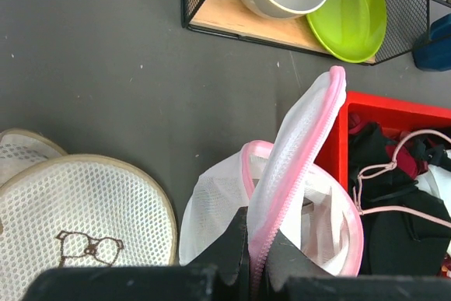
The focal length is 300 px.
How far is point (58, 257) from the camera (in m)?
0.251
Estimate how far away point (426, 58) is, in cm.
50.2
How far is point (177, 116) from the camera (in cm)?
32.6
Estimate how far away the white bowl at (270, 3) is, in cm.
31.5
